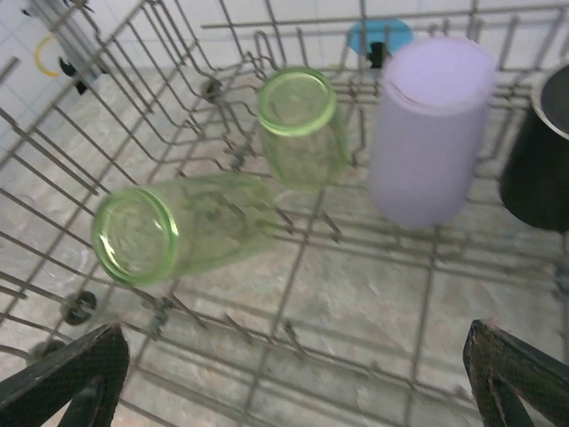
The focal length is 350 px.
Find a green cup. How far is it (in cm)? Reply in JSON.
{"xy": [303, 132], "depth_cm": 26.5}
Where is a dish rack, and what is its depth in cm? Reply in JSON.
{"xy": [336, 328], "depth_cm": 30.1}
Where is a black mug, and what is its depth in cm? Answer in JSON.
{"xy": [534, 181], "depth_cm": 23.0}
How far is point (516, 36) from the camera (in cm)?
39.8
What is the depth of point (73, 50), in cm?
65.7
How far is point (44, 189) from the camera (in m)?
0.517
